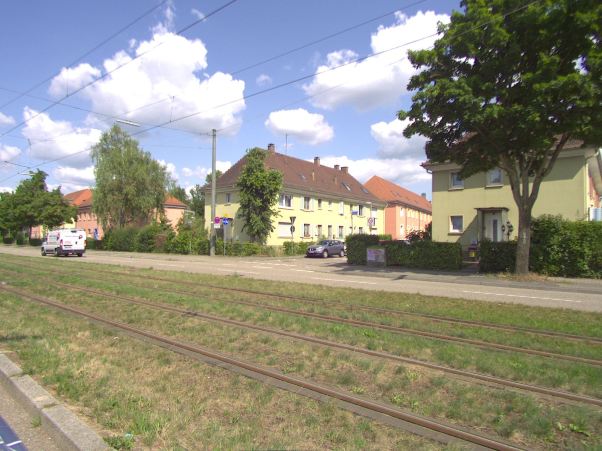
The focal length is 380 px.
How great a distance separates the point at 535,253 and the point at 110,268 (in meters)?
19.1

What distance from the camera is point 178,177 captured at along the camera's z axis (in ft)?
161

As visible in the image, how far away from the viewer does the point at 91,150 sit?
47.8 meters

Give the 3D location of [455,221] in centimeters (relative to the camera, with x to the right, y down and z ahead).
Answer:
(999, -24, 2494)

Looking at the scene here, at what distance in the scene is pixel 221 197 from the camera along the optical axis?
37887 mm

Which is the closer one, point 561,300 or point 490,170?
point 561,300

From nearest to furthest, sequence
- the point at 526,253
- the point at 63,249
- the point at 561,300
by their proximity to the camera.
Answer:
the point at 561,300 → the point at 526,253 → the point at 63,249

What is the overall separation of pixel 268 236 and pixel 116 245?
21.0m

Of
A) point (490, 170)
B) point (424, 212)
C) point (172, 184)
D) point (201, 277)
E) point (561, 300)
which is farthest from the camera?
point (424, 212)

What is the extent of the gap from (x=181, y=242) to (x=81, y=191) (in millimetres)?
52698

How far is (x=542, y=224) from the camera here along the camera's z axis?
17231mm

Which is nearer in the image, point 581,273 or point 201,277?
point 201,277

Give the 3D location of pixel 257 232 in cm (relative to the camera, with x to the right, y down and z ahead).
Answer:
(-375, 56, 3186)

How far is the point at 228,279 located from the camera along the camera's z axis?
12.3 m

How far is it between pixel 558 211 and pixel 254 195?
20.9 m

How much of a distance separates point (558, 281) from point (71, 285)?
16128 mm

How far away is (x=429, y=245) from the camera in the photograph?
66.2 feet

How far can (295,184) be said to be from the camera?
123 ft

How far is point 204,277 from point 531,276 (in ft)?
40.4

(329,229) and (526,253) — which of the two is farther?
(329,229)

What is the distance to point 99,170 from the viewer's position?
150 feet

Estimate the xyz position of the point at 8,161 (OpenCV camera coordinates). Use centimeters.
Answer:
(-1632, -349, 2007)

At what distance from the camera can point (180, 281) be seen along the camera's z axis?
12019 millimetres
